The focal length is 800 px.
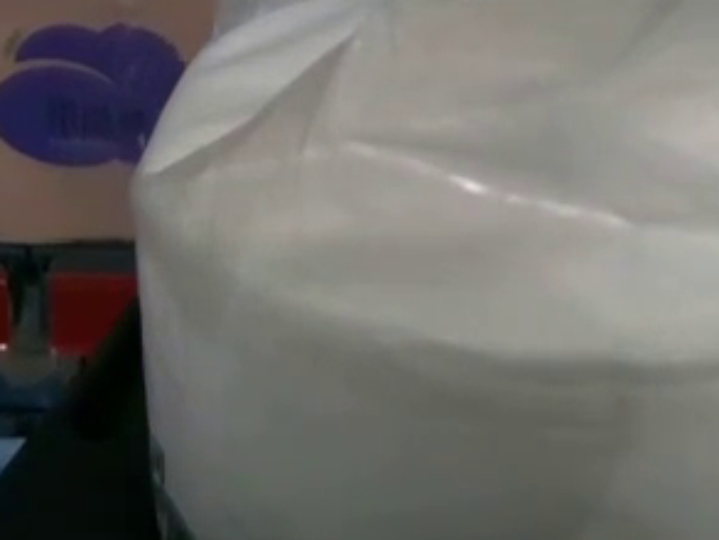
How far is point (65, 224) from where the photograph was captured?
332mm

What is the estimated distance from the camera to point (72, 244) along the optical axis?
0.343 metres

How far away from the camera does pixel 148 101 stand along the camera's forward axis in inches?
11.13

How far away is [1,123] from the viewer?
28.8 centimetres
